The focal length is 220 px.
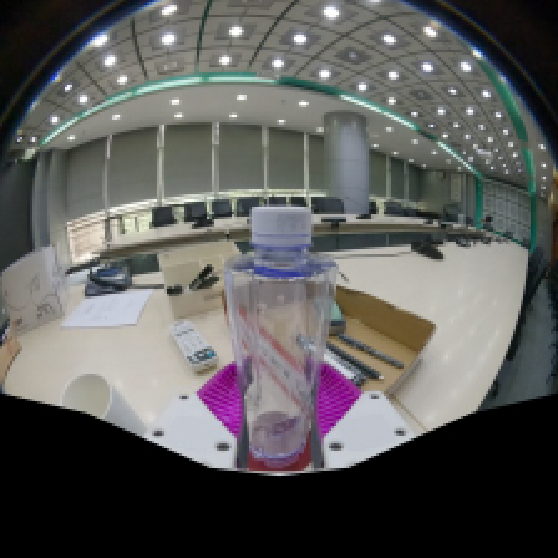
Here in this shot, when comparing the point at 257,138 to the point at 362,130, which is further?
the point at 257,138

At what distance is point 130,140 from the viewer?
3.311m

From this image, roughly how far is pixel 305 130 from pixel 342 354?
6.533 m

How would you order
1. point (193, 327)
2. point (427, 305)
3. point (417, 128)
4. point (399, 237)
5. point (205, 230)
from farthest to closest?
1. point (417, 128)
2. point (399, 237)
3. point (205, 230)
4. point (427, 305)
5. point (193, 327)

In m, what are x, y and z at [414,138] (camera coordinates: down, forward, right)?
(-3.871, 4.146, 3.726)

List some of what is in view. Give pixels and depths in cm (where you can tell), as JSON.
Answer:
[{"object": "long pale table", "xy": [462, 312], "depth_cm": 42.3}, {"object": "clear plastic water bottle", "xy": [277, 337]}, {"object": "brown cardboard box", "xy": [389, 327], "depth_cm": 36.1}, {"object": "white paper cup", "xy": [108, 402]}]

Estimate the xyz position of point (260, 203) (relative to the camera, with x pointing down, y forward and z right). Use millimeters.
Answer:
(-1815, 5056, -487)

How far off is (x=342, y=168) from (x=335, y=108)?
141.0cm

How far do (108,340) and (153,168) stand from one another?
5.173 metres

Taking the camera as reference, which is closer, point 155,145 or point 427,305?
point 427,305

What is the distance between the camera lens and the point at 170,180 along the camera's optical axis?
168.42 inches

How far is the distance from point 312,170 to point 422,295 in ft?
20.987

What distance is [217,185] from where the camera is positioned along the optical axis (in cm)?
490.8

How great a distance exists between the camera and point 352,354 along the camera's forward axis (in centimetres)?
33.2

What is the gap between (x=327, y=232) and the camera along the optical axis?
204.5 centimetres

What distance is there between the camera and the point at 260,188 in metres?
5.465

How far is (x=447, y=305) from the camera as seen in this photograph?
18.48 inches

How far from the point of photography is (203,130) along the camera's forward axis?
163.58 inches
